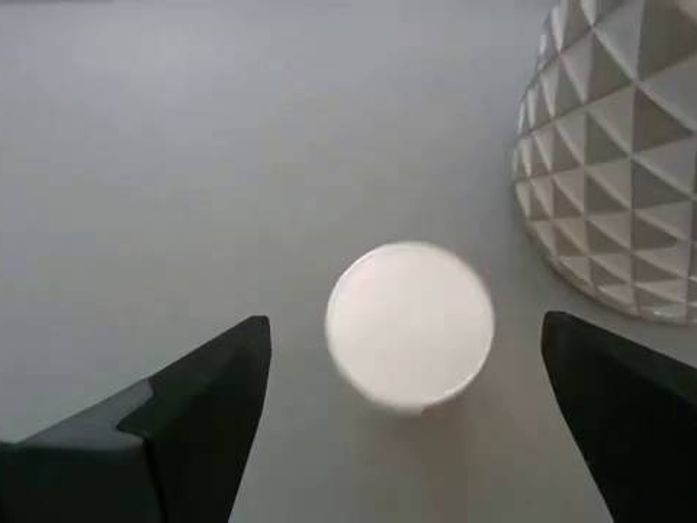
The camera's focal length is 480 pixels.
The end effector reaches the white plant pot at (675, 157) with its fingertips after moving 55 mm to the right, 40 mm up and 7 mm forward.
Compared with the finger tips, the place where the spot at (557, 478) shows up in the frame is lower.
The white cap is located 26 mm from the end effector's fingertips.
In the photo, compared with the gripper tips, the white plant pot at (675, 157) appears higher.
